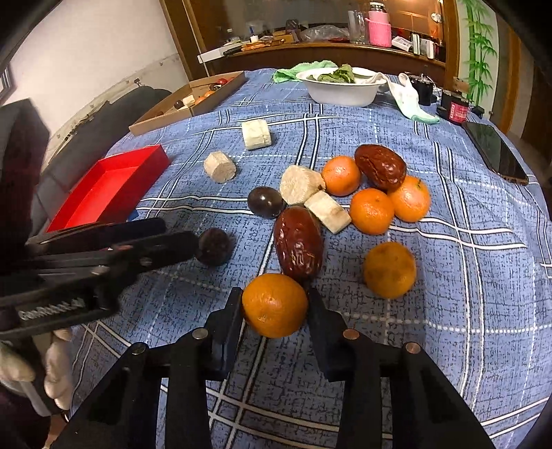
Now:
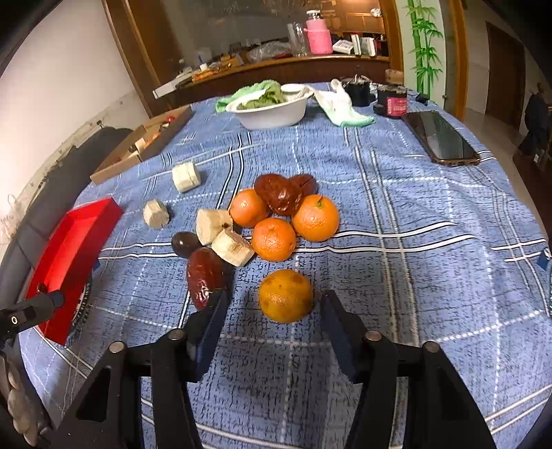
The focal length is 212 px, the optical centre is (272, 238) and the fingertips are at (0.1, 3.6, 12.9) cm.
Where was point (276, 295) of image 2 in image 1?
[392, 267]
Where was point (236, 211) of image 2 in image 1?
[331, 175]
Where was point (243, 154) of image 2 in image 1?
[320, 124]
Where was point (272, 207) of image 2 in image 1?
[380, 178]
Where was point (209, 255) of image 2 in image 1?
[308, 215]
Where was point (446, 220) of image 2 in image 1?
[507, 227]
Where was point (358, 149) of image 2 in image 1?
[437, 144]
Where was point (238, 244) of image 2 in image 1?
[342, 208]
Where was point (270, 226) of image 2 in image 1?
[375, 196]
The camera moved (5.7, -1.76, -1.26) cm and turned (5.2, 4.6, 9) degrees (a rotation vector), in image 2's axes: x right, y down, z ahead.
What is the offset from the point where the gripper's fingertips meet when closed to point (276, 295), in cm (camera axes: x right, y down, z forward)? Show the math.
Same point in image 1: (392, 267)
Lens distortion: too large to triangulate
Depth by eye: about 11.7 cm
Right of the camera = (x - centre x) * depth / focal length = (276 - 272) * 11.7 / 212 = 0.2 cm
Down from the camera = (y - centre y) * depth / focal length = (295 - 238) * 11.7 / 212 = 3.1 cm
From the fingertips = (right, down, depth) - fingertips = (0.2, 3.1, 11.7) - (0.1, 3.6, 12.9) = (0.1, -0.5, -1.2) cm
Would closing now pinch that exact spot? yes
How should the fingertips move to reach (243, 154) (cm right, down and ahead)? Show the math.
Same point in image 1: (320, 124)
Lens distortion: too large to triangulate
Depth by eye: about 26.0 cm
Right of the camera: about -3.8 cm
Down from the camera: about -10.9 cm
From the fingertips = (right, down, depth) - fingertips = (-3.8, -10.9, 26.0) - (0.1, 3.6, 12.9) = (-3.9, -14.5, 13.1) cm
Would closing now pinch that exact spot? no
